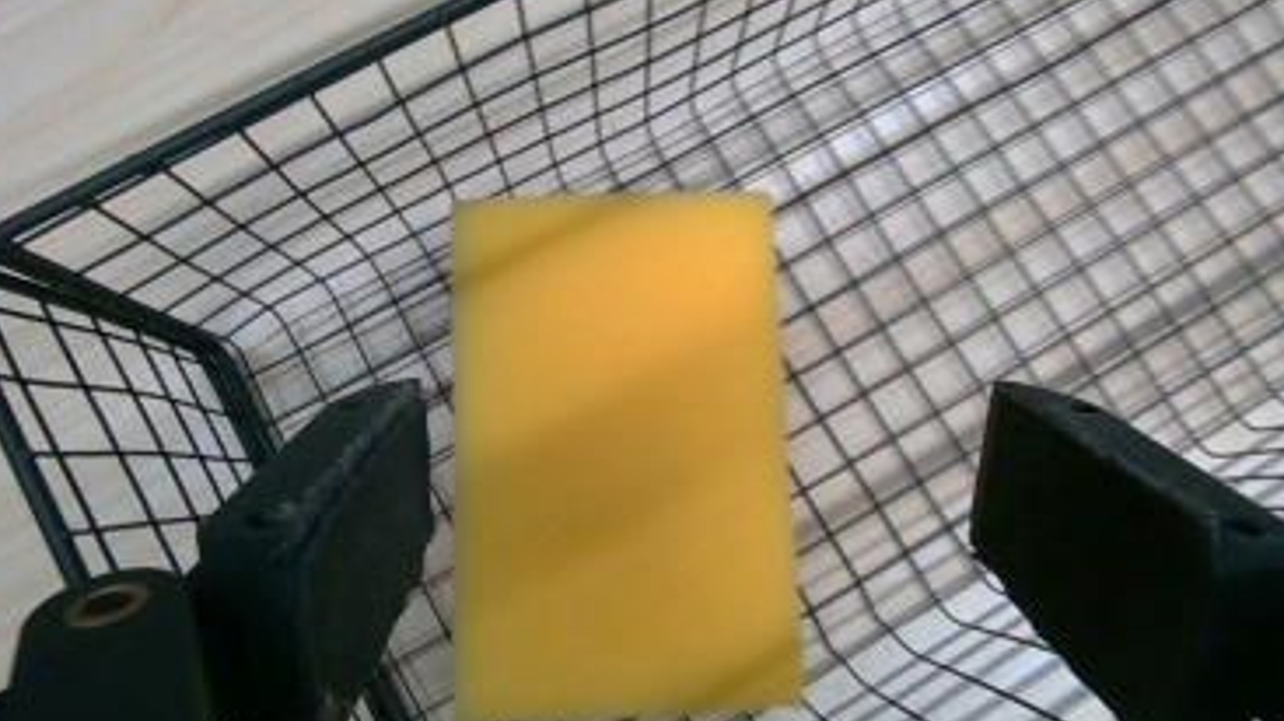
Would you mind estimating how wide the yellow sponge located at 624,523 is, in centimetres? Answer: 6.5
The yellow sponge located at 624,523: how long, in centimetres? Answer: 10.3
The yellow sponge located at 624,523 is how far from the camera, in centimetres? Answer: 14.9
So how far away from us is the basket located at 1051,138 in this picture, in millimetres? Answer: 202
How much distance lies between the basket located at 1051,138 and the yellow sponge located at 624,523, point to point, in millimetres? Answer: 156
